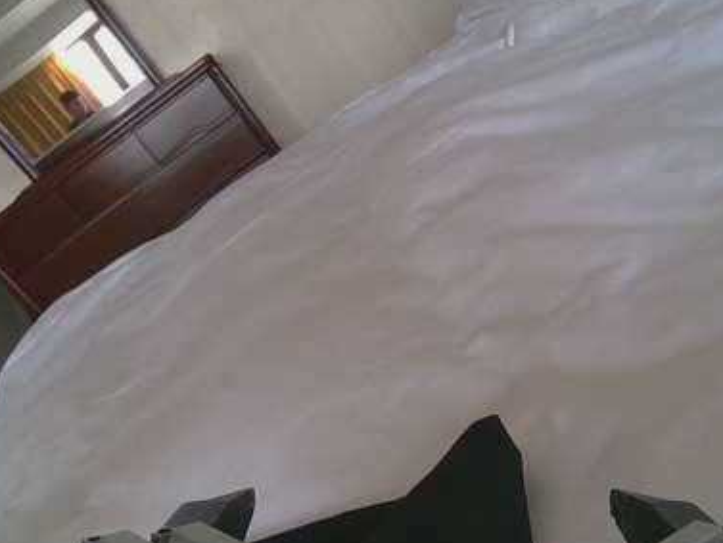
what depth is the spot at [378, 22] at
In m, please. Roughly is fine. approx. 3.3 meters
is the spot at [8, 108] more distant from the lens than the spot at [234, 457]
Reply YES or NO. YES
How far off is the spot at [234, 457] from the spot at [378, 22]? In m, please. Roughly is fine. approx. 3.1 meters
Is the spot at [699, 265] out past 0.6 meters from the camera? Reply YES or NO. NO
